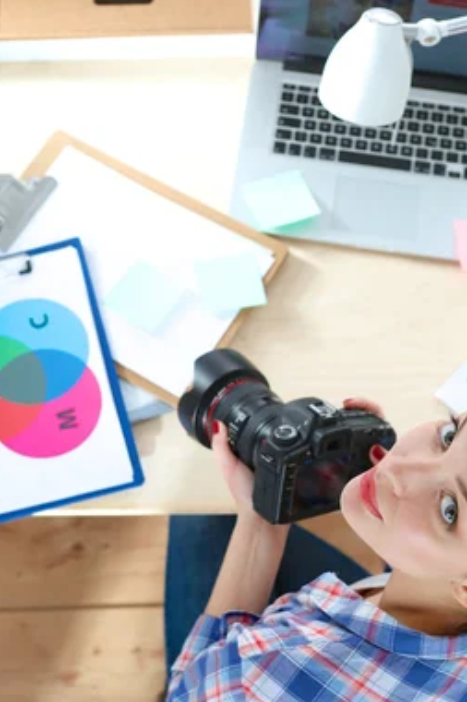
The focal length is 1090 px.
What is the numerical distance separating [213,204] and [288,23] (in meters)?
0.23

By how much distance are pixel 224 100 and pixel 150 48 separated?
11 centimetres

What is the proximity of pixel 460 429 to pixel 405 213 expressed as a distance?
1.39 ft

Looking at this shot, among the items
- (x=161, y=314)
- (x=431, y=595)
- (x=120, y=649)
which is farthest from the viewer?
(x=120, y=649)

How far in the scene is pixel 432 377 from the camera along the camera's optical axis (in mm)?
1224

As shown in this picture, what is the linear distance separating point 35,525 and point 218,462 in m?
0.75

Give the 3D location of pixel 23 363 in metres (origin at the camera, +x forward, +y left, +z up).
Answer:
(1.19, 0.23, -0.01)

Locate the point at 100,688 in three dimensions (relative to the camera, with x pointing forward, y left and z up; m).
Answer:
(1.74, 0.21, -0.53)

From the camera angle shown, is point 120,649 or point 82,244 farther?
point 120,649

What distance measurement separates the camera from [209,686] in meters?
1.03

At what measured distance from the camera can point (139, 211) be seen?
4.21 ft

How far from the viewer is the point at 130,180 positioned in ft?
4.25

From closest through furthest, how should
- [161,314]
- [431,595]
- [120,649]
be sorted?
[431,595] < [161,314] < [120,649]

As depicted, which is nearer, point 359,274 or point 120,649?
point 359,274

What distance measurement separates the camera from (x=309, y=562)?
1350mm

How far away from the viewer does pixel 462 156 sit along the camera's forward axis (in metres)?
1.32

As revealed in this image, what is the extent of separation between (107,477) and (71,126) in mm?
444

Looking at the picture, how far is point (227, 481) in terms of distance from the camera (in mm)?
1143

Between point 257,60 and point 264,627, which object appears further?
point 257,60

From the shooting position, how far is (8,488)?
115 cm

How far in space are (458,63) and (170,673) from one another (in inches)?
31.0

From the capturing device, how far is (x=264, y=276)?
4.10 ft

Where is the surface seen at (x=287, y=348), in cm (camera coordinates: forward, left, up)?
(123, -6, 0)
